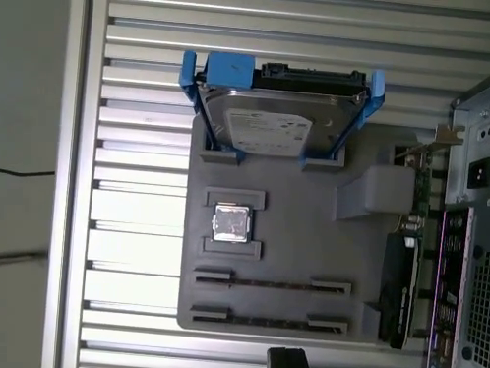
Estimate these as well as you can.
- Of the two, the ram and the expansion card, which one is farther back?
- It's the ram.
- Of the two, the square CPU chip and the silver hard drive, which one is farther back?
- It's the square CPU chip.
- How far into the scene is the holder, counting from the camera (inches)?
- Its depth is about 14.2 inches.
- How wide is the square CPU chip from the gripper's point of view (inches)?
- Just about 1.4 inches.
